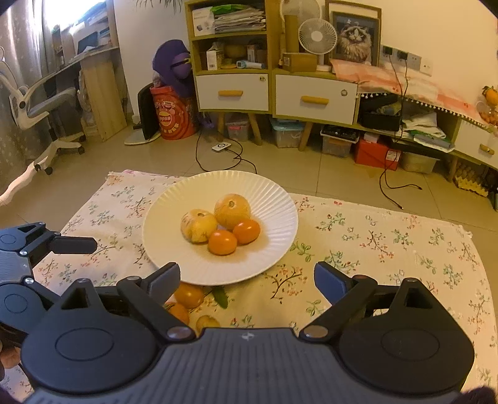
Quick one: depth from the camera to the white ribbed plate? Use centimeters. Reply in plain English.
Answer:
The picture puts the white ribbed plate at a depth of 34.1 centimetres.
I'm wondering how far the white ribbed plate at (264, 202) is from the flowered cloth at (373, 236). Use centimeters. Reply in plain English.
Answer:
A string stretched from the flowered cloth to the white ribbed plate would measure 17.5 centimetres.
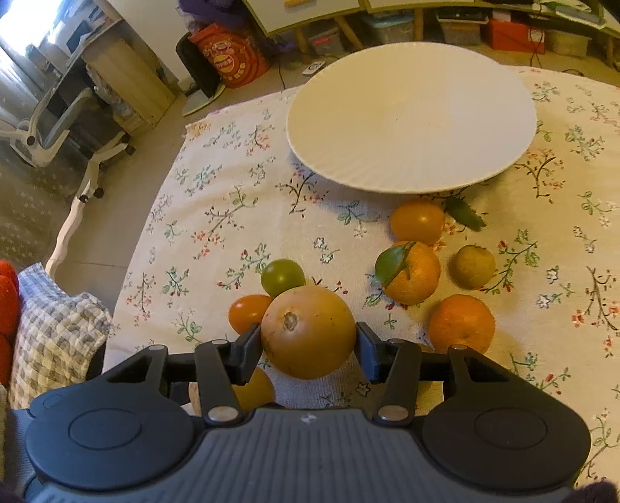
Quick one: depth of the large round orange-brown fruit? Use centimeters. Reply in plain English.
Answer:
The picture puts the large round orange-brown fruit at a depth of 12.8 centimetres.
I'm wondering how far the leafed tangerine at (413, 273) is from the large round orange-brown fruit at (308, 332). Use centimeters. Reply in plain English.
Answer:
A string stretched from the large round orange-brown fruit to the leafed tangerine would measure 6.7 centimetres.
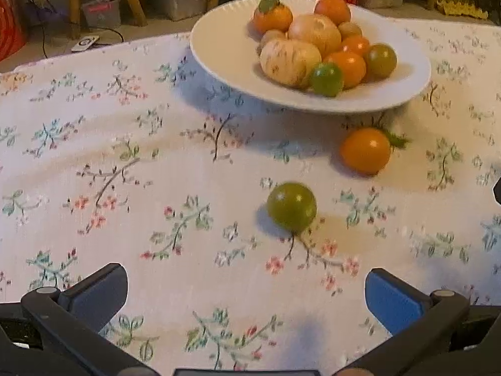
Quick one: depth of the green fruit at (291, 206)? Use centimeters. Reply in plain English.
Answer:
The picture puts the green fruit at (291, 206) at a depth of 20.8 centimetres.
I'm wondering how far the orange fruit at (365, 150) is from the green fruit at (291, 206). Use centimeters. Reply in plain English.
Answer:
A string stretched from the green fruit at (291, 206) to the orange fruit at (365, 150) would measure 7.3 centimetres.
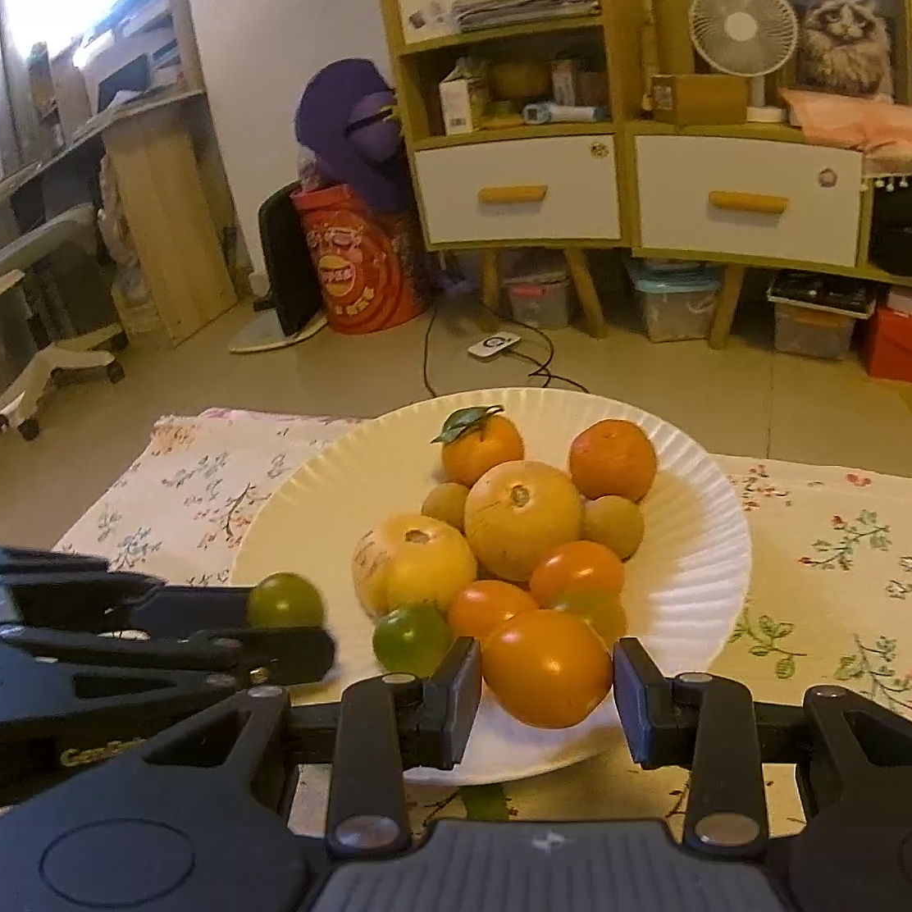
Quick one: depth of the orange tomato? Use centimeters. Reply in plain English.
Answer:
The picture puts the orange tomato at a depth of 14.3 centimetres.
